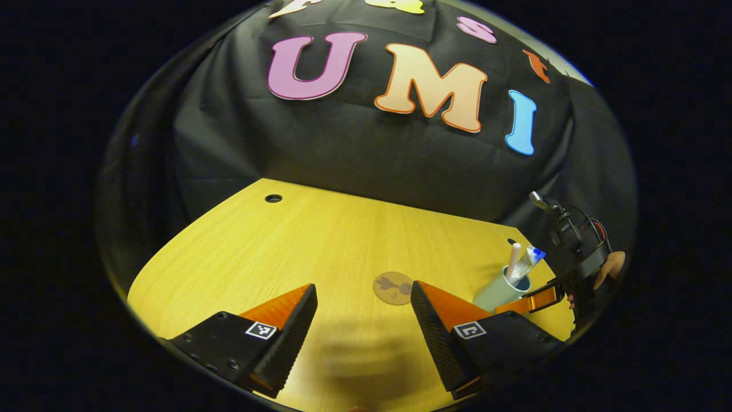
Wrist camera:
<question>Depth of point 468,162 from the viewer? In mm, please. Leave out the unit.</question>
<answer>531</answer>
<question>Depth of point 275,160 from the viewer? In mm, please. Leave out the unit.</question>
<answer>539</answer>
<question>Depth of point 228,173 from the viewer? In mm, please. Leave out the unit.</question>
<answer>505</answer>
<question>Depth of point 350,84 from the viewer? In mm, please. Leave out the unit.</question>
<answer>401</answer>
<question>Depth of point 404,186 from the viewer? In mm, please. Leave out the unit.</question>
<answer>601</answer>
